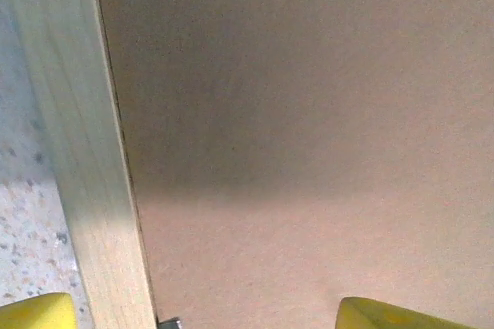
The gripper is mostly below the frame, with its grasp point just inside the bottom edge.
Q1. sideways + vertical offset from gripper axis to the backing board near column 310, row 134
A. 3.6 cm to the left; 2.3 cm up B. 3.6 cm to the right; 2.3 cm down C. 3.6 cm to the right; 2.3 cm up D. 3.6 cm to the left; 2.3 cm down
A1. C

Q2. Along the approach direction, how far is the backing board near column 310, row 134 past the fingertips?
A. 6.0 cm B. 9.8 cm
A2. A

